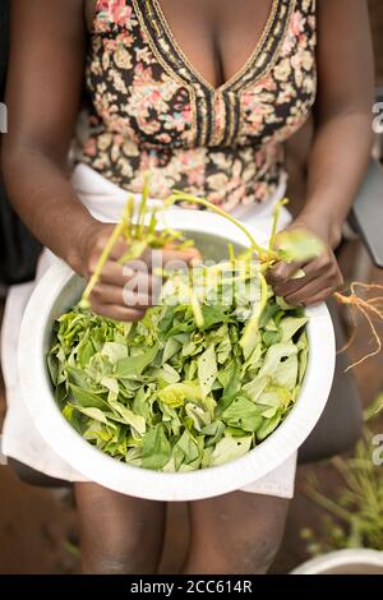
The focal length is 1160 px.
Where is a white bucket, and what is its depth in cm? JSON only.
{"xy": [144, 479], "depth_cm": 134.6}
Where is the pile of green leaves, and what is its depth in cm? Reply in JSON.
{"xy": [184, 355], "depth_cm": 139.5}
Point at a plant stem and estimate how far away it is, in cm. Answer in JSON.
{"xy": [221, 213], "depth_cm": 125.2}
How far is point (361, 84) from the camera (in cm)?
161.2
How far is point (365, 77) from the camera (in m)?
1.61
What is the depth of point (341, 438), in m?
1.67
